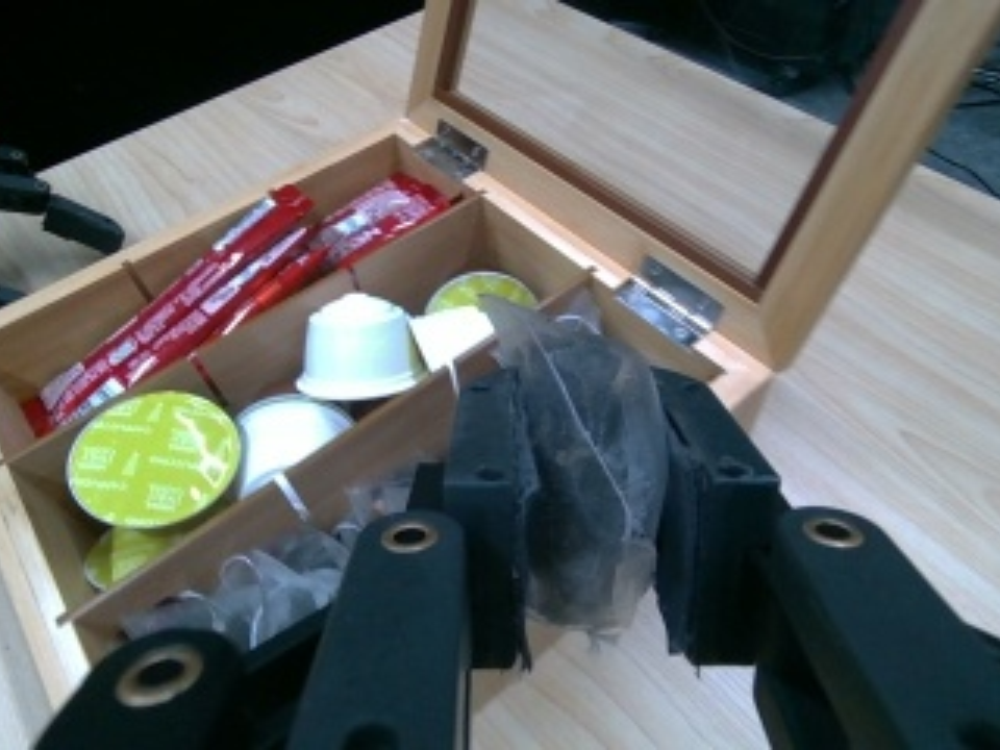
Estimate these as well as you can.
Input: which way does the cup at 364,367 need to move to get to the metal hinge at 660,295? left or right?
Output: Right
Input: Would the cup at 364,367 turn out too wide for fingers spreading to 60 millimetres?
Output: No
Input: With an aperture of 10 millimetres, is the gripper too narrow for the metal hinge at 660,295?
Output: Yes
